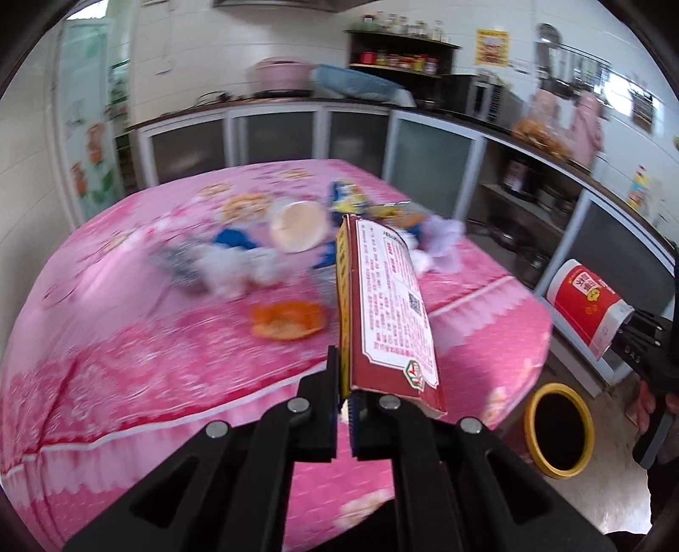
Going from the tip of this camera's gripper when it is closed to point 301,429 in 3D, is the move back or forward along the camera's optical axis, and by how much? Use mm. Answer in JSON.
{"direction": "back", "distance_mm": 59}

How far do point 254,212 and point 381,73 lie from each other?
6.248 ft

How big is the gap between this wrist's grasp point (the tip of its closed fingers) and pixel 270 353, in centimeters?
12.0

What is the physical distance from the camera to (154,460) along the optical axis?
0.13 m

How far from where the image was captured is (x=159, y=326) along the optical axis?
0.24m

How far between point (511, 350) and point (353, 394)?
0.27 m

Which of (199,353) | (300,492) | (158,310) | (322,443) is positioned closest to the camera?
(322,443)

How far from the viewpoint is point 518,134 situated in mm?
760

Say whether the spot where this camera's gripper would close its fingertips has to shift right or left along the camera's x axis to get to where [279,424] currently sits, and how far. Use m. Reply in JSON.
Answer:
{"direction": "left", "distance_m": 0.017}

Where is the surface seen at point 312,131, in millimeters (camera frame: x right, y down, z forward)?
(-140, -815, 1172)

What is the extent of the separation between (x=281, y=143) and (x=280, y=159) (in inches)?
3.63

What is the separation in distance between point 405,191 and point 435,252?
127.6cm

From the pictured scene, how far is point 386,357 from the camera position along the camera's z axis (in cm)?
10.0

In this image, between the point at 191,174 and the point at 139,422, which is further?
the point at 191,174

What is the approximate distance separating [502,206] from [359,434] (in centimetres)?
171.4

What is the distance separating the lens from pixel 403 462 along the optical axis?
5.3cm

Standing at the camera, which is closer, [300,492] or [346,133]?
[300,492]

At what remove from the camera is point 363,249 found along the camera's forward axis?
13.9 centimetres

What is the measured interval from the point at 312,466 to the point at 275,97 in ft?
4.81

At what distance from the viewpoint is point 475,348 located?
0.824 ft

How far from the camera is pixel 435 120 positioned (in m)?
1.06

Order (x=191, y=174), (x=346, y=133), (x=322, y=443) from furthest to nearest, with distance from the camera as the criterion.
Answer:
(x=346, y=133)
(x=191, y=174)
(x=322, y=443)

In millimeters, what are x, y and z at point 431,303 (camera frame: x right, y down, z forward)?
(111, 17, 301)

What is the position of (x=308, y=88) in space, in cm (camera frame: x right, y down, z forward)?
(-18.4, -120.0, 121.1)

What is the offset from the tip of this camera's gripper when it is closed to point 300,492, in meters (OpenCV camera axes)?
(-0.027, 0.110, 0.013)

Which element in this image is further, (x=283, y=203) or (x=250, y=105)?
(x=250, y=105)

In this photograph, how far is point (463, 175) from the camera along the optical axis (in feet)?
3.50
